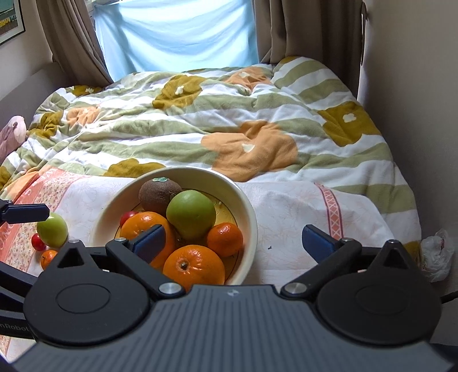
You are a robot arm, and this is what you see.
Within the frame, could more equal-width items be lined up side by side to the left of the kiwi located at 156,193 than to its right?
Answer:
No.
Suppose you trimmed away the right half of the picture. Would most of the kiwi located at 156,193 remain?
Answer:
Yes.
